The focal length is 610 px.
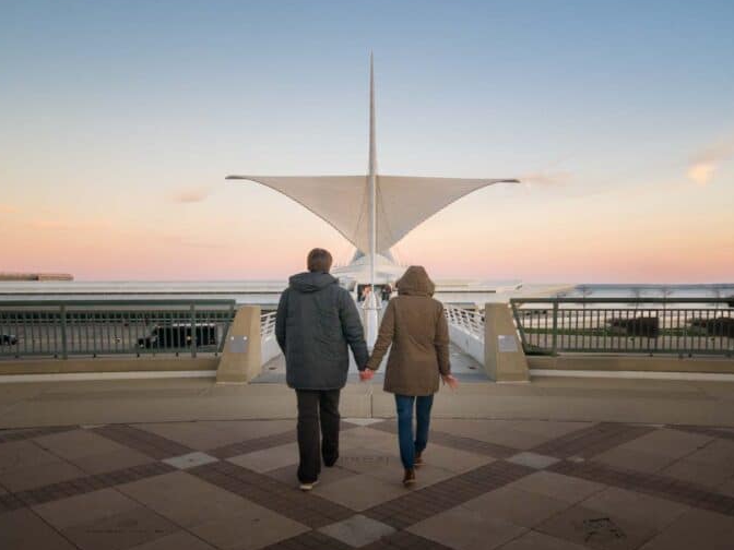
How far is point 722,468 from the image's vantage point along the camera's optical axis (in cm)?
562

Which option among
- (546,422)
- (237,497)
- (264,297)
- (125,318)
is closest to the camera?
(237,497)

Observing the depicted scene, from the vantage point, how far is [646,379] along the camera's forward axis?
33.9ft

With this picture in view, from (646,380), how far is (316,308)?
7.39 meters

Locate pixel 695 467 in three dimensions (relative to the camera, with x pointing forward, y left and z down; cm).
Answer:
(565, -307, 180)

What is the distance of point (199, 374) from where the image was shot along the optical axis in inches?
424

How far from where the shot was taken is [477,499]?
486 cm

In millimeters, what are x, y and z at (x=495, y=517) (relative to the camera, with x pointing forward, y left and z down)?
(4485, -949, 1797)

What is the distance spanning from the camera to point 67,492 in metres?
5.05

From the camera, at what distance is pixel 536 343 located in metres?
12.2

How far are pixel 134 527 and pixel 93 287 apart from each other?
3111 inches

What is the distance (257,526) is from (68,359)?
26.1ft

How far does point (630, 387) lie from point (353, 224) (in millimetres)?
23476

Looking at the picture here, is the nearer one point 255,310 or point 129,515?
point 129,515

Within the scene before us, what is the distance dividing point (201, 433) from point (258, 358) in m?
4.13

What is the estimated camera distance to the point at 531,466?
224 inches

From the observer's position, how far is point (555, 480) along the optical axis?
5286 mm

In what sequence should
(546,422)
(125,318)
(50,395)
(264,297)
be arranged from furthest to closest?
(264,297) > (125,318) > (50,395) > (546,422)

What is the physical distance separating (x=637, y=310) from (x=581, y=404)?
11.1 feet

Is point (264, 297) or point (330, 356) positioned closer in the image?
point (330, 356)

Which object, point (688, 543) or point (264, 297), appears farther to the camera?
point (264, 297)

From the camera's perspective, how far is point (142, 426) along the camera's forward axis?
726 centimetres

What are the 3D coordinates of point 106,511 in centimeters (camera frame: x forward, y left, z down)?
(465, 198, 180)
